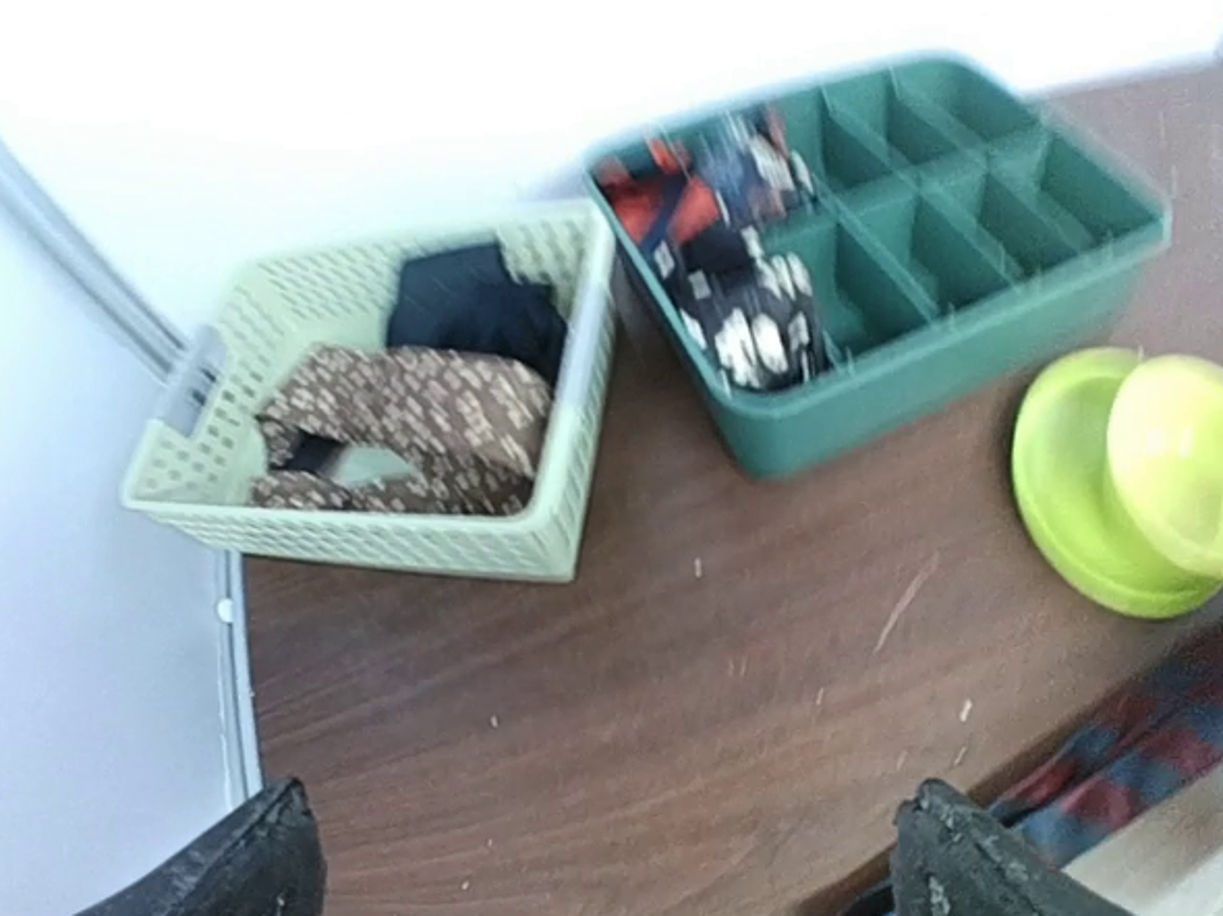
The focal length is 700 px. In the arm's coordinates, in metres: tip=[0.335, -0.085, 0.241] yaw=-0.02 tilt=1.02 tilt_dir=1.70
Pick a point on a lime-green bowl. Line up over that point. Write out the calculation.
Lime-green bowl: at (1178, 407)
Spot straight below the gripper: (722, 855)
Offset right in the image ≈ 0.273 m
Offset up in the image ≈ 0.181 m
Image right, in the arm's axes = (cos(yaw), sin(yaw)) = (cos(-0.02), sin(-0.02)) = (1.000, -0.020)
Image up, in the arm's axes = (-sin(yaw), cos(yaw)) = (0.020, 1.000)
Move = offset right × image right + offset up × image up = 0.273 × (1.000, -0.020) + 0.181 × (0.020, 1.000) = (0.277, 0.176) m
New position = tip + move = (0.335, -0.085) + (0.277, 0.176) = (0.612, 0.091) m
Distance to move = √(0.277² + 0.176²) = 0.328 m
Lined up before the move (within 0.02 m)? 0.328 ≥ 0.02, so no
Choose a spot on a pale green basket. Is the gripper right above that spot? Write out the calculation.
Pale green basket: at (197, 459)
Spot straight below the gripper: (722, 855)
Offset right in the image ≈ -0.331 m
Offset up in the image ≈ 0.228 m
Image right, in the arm's axes = (cos(yaw), sin(yaw)) = (cos(-0.02), sin(-0.02)) = (1.000, -0.020)
Image up, in the arm's axes = (-sin(yaw), cos(yaw)) = (0.020, 1.000)
Move = offset right × image right + offset up × image up = -0.331 × (1.000, -0.020) + 0.228 × (0.020, 1.000) = (-0.326, 0.235) m
New position = tip + move = (0.335, -0.085) + (-0.326, 0.235) = (0.009, 0.150) m
Distance to move = √((-0.326)² + 0.235²) = 0.402 m
Lined up (within 0.02 m)? 0.402 ≥ 0.02, so no
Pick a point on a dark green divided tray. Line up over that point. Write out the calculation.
Dark green divided tray: at (971, 241)
Spot straight below the gripper: (722, 855)
Offset right in the image ≈ 0.173 m
Offset up in the image ≈ 0.289 m
Image right, in the arm's axes = (cos(yaw), sin(yaw)) = (cos(-0.02), sin(-0.02)) = (1.000, -0.020)
Image up, in the arm's axes = (-sin(yaw), cos(yaw)) = (0.020, 1.000)
Move = offset right × image right + offset up × image up = 0.173 × (1.000, -0.020) + 0.289 × (0.020, 1.000) = (0.179, 0.286) m
New position = tip + move = (0.335, -0.085) + (0.179, 0.286) = (0.514, 0.201) m
Distance to move = √(0.179² + 0.286²) = 0.337 m
Lined up before the move (within 0.02 m)? 0.337 ≥ 0.02, so no
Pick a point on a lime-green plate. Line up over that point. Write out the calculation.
Lime-green plate: at (1076, 521)
Spot straight below the gripper: (722, 855)
Offset right in the image ≈ 0.199 m
Offset up in the image ≈ 0.139 m
Image right, in the arm's axes = (cos(yaw), sin(yaw)) = (cos(-0.02), sin(-0.02)) = (1.000, -0.020)
Image up, in the arm's axes = (-sin(yaw), cos(yaw)) = (0.020, 1.000)
Move = offset right × image right + offset up × image up = 0.199 × (1.000, -0.020) + 0.139 × (0.020, 1.000) = (0.202, 0.135) m
New position = tip + move = (0.335, -0.085) + (0.202, 0.135) = (0.537, 0.050) m
Distance to move = √(0.202² + 0.135²) = 0.243 m
Lined up before the move (within 0.02 m)? 0.243 ≥ 0.02, so no
